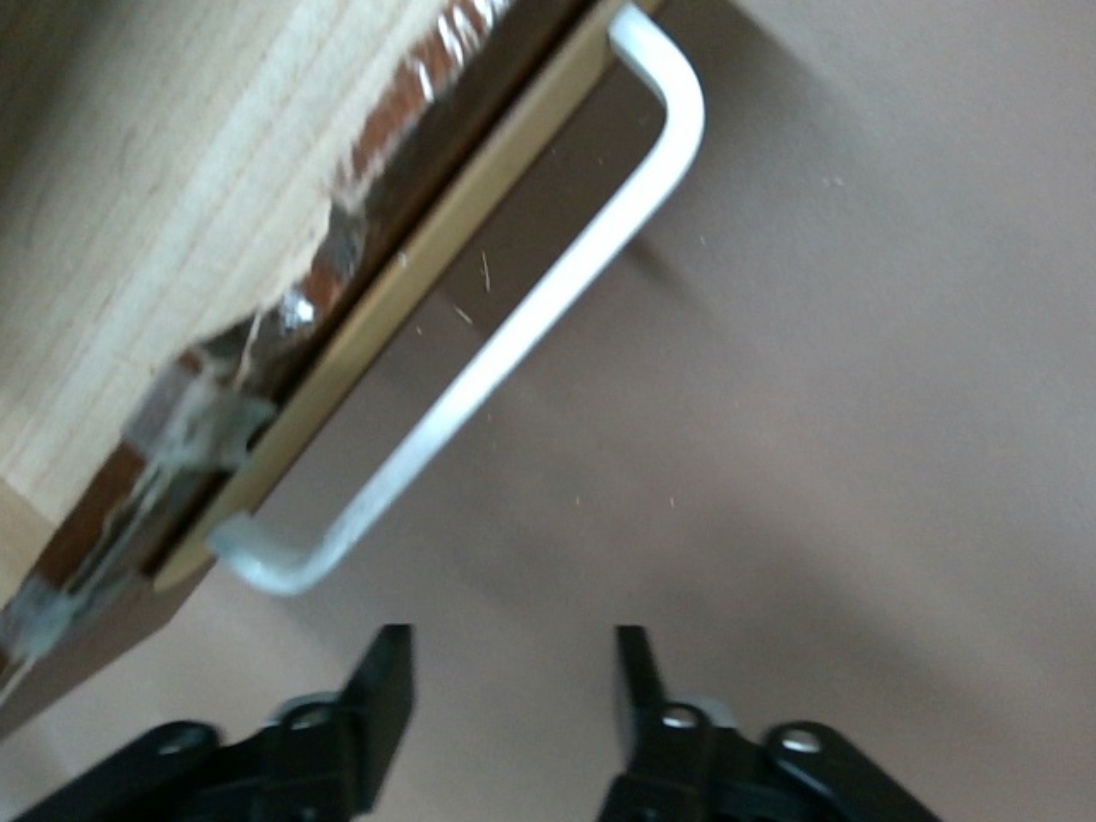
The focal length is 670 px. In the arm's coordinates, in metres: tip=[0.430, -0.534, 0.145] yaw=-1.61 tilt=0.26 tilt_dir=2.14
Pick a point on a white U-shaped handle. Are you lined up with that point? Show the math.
White U-shaped handle: at (276, 565)
Going straight down, the gripper lands at: (602, 475)
Offset right in the picture ≈ -0.067 m
Offset up in the picture ≈ 0.020 m (measured parallel to the ground, though from here the point appears below the landing spot)
Picture right, in the arm's axes = (cos(yaw), sin(yaw)) = (cos(-1.61), sin(-1.61)) = (-0.039, -0.999)
Picture up, in the arm's axes = (-sin(yaw), cos(yaw)) = (0.999, -0.039)
Move = offset right × picture right + offset up × picture up = -0.067 × (-0.039, -0.999) + 0.020 × (0.999, -0.039) = (0.023, 0.066) m
Goal = tip + move = (0.430, -0.534) + (0.023, 0.066) = (0.453, -0.468) m
Distance to move = √(0.023² + 0.066²) = 0.070 m
Lined up (within 0.02 m)? 0.070 ≥ 0.02, so no
